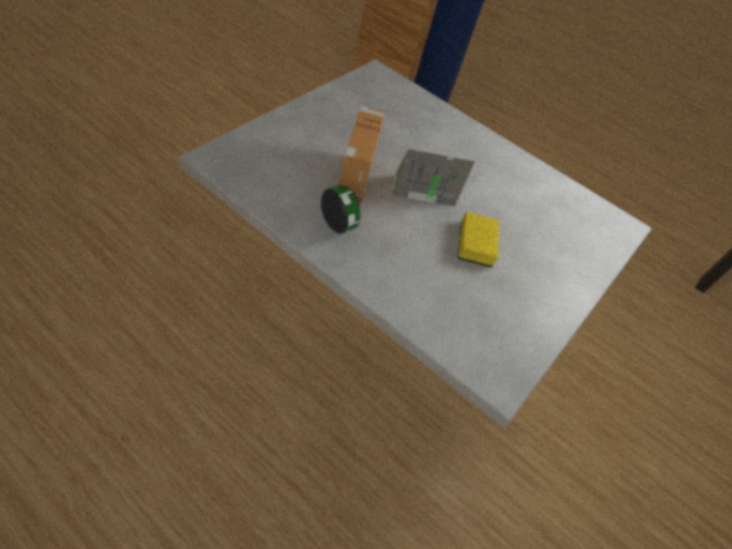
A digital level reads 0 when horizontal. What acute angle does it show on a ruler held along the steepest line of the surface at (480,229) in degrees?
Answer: 0
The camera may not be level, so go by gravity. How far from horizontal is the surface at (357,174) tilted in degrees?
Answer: 90
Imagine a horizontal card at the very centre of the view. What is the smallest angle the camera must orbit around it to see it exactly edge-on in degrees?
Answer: 49
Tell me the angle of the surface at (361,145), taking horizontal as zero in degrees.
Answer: 0
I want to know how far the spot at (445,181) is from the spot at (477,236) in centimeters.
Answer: 13
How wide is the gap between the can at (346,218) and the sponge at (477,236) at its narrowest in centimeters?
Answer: 19
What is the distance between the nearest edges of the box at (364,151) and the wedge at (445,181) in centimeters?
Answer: 5
